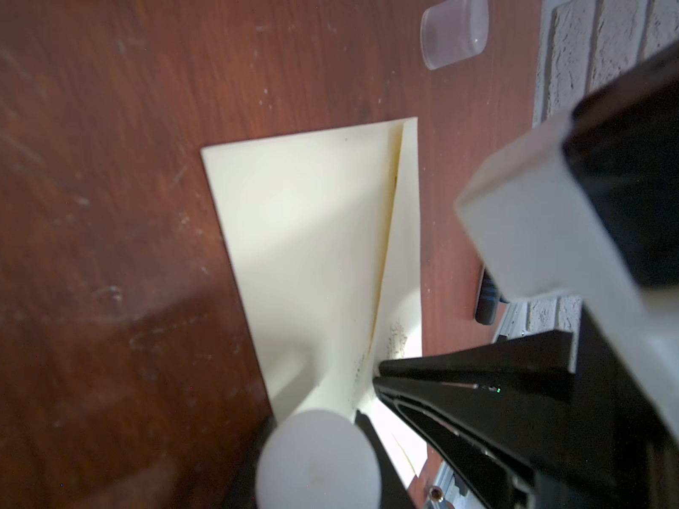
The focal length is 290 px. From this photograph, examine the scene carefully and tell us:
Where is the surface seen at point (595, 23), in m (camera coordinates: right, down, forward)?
(0.337, -0.286, 0.423)

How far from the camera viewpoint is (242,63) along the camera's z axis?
0.075 metres

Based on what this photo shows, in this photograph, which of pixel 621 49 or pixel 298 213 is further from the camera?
pixel 621 49

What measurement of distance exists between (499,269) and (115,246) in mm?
81

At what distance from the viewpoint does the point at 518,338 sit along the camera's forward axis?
0.117 meters

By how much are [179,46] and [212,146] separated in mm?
20

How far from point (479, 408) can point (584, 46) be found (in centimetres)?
54.2

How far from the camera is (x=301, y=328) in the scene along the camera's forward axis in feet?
0.331

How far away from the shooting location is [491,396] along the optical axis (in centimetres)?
10.3

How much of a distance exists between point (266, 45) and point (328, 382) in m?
0.111

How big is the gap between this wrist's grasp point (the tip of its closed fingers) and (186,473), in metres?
0.038

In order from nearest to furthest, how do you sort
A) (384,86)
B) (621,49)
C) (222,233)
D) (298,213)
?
(222,233)
(298,213)
(384,86)
(621,49)

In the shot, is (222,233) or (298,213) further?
(298,213)

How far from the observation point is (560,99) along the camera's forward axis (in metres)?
0.469

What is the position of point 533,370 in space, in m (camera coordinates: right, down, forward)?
(0.067, 0.038, 0.104)

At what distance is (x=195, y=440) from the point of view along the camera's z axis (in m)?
0.072

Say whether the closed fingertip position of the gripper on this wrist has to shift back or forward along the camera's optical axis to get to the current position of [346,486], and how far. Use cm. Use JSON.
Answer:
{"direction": "back", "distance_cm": 4.0}

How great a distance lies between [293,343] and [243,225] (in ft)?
0.141

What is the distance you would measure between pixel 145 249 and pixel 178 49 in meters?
0.042

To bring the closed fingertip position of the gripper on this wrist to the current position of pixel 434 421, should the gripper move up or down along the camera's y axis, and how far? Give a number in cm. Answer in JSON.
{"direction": "down", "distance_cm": 1.9}

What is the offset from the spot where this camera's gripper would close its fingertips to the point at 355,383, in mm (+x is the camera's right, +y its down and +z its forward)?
(15, 1, 40)

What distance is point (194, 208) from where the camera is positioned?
0.222 ft

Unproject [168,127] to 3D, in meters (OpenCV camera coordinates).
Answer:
(-0.038, -0.026, 0.062)

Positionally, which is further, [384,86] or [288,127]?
[384,86]

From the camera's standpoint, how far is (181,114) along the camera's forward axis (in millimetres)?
64

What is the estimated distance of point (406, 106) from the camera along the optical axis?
0.149m

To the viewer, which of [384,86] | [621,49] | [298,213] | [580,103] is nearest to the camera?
[580,103]
